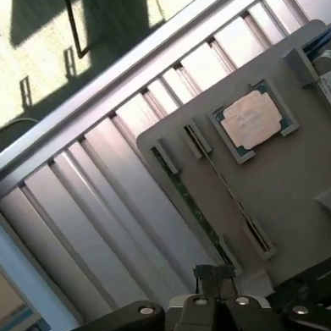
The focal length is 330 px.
> Which is farther out, the surface at (221, 239) or the surface at (11, 68)?
[A] the surface at (221, 239)
[B] the surface at (11, 68)
B
> I'm wondering how far the surface at (3, 234) is from the processor chip near (252, 121).
[A] 55.8 cm
[B] 25.4 cm
B
> What distance is the processor chip near (252, 121) from the camera at?
[A] 13.9 cm
[B] 29.4 cm
B
> What is the depth value of the surface at (3, 234)?
[A] 32.5 cm
[B] 21.1 cm
A
> how far away is the surface at (221, 239) from the surface at (311, 327)
[A] 43.8 cm
[B] 15.7 cm
[C] 22.1 cm
[D] 31.1 cm
C
> Any idea how far the surface at (85, 155) is from the surface at (245, 68)?
[A] 17.8 cm
[B] 10.0 cm
A
